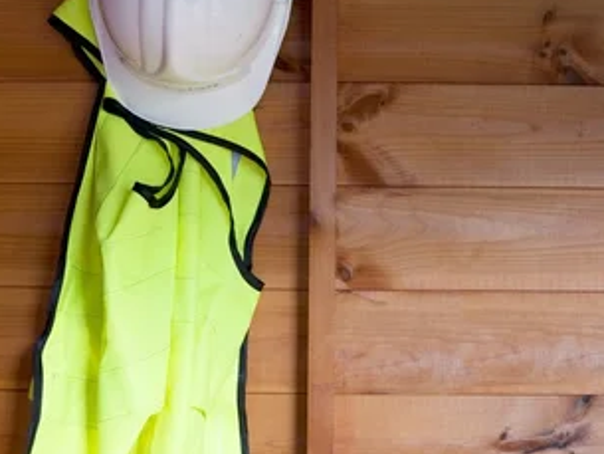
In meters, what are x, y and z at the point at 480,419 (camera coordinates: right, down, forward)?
(0.28, 0.30, 1.45)

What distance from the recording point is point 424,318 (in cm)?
144

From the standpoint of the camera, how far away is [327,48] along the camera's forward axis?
1.36m

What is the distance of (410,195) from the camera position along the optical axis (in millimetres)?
1423

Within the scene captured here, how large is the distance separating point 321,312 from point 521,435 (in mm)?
368

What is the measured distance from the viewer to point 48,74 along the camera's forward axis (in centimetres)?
143

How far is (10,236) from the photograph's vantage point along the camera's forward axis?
1465mm

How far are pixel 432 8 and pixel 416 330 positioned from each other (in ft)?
1.59

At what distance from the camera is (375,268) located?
1.43 metres

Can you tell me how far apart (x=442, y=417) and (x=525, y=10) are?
63 centimetres

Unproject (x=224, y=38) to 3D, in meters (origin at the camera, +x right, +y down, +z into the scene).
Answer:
(-0.10, -0.25, 1.28)

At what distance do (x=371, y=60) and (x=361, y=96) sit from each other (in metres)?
0.05

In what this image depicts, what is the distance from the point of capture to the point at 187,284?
4.39 ft

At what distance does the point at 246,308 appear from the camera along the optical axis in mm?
1401

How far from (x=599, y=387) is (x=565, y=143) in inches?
14.9

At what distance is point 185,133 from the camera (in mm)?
1342

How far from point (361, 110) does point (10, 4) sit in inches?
21.7

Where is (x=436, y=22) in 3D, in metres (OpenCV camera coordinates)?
(0.20, -0.30, 1.40)
